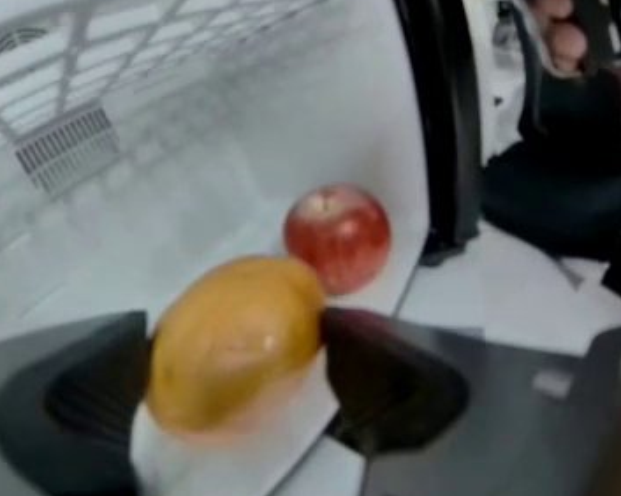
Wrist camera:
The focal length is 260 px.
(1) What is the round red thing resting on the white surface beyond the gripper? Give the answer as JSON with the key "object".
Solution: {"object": "apple"}
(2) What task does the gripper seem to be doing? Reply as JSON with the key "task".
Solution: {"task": "moving a piece of fruit with the gripper"}
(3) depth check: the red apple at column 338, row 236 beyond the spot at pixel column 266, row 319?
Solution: yes
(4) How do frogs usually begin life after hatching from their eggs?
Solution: Most frogs hatch as tadpoles that live in water.
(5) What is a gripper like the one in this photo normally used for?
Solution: Grasping and moving objects
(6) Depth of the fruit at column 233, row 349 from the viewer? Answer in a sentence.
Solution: The depth of the fruit at column 233, row 349 is 8.1 centimeters.
